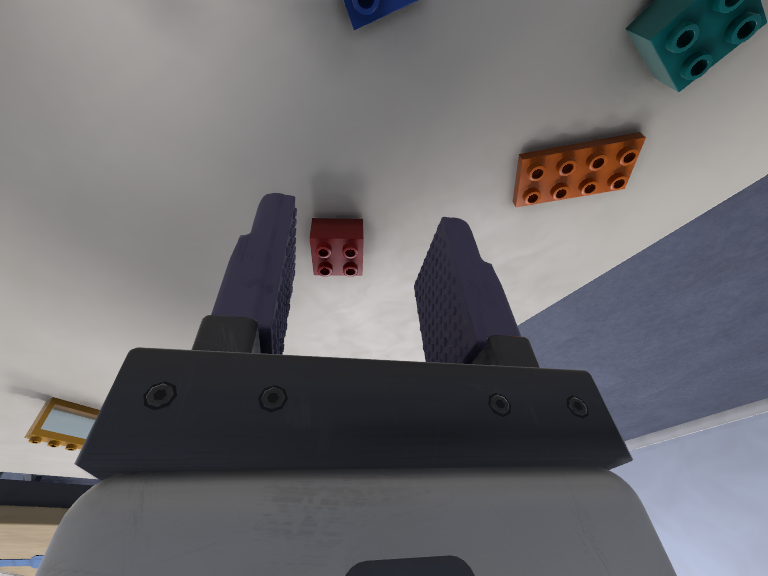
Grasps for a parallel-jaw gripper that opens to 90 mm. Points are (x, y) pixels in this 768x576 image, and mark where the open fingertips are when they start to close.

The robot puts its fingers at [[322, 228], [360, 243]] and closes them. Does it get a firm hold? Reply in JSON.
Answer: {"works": false, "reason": "too_narrow"}

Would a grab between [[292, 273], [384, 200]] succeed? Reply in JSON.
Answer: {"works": true}

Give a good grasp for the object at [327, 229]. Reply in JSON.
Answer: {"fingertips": [[295, 243], [379, 242]]}

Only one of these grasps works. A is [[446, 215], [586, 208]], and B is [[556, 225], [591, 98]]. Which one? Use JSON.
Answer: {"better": "B", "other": "slips"}

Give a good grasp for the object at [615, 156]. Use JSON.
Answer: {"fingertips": [[562, 209], [585, 122]]}

